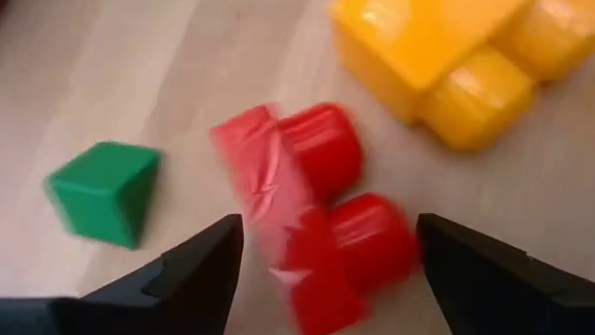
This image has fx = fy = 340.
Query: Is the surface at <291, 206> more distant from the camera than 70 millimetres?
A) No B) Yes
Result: B
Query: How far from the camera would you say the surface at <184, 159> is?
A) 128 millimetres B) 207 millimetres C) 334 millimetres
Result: A
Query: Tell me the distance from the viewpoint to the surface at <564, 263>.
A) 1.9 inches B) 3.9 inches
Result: B
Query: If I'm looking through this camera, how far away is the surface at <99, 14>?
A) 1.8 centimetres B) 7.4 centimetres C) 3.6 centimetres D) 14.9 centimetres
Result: D
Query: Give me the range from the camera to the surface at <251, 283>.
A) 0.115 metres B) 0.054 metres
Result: A
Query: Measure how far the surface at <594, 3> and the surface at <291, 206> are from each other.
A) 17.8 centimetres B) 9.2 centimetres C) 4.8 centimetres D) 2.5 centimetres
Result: B
